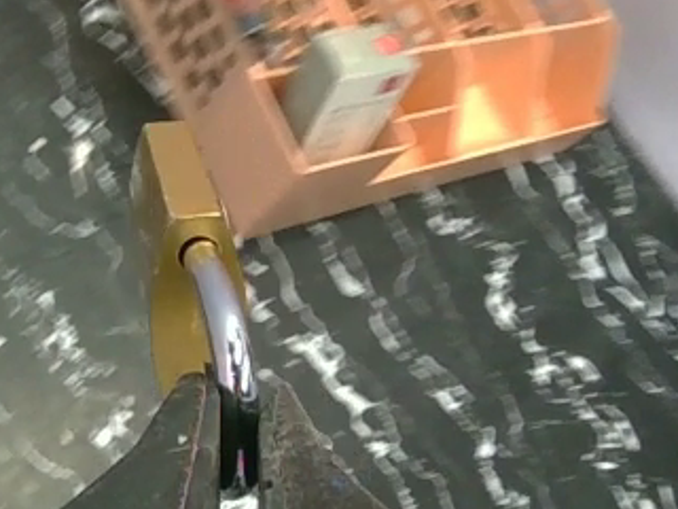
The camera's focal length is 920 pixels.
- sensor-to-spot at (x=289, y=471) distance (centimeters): 10.0
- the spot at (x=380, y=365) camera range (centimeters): 58.4
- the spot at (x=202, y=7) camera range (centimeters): 54.2
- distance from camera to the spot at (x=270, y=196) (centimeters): 53.0
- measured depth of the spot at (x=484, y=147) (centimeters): 68.6
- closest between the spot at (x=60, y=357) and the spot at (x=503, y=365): spot at (x=60, y=357)
